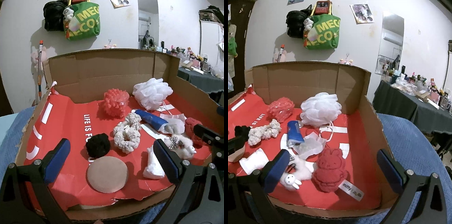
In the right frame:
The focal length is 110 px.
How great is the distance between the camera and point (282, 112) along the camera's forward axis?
21.5 cm

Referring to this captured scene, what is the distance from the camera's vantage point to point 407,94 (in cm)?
71.0

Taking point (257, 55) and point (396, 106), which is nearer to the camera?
point (396, 106)

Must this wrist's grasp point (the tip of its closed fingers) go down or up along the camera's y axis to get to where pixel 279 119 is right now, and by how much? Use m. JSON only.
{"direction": "up", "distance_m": 0.031}

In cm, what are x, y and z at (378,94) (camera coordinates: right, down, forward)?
(43.6, -19.5, 112.1)

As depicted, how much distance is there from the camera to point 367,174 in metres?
0.131

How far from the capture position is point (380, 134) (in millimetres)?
138

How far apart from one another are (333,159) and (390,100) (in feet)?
2.927

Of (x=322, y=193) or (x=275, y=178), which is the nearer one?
(x=275, y=178)

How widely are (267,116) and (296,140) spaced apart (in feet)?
0.496

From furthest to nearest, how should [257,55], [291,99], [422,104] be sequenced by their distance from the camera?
[257,55], [422,104], [291,99]

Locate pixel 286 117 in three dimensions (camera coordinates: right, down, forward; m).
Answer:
(-0.131, 0.012, 0.236)

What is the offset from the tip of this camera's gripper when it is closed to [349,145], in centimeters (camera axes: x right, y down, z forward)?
(2.8, 2.1, 7.5)

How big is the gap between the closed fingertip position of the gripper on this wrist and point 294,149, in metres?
0.085

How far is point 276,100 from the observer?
0.938 feet

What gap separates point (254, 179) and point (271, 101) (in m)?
0.303

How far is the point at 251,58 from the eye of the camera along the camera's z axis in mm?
897

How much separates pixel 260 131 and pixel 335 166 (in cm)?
14.7

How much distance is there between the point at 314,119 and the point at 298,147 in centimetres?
6.9

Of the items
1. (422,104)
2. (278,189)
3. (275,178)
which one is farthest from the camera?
(422,104)

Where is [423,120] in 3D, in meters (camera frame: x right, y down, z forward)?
(0.585, 0.047, 0.568)

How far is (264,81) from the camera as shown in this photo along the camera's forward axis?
0.833 feet

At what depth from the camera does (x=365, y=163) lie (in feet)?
0.489

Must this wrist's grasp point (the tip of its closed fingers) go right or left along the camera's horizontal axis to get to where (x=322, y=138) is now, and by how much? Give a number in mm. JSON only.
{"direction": "left", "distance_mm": 23}

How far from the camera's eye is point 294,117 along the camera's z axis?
25.2cm

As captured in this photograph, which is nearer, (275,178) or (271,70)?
(275,178)

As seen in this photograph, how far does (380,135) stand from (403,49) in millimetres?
1315
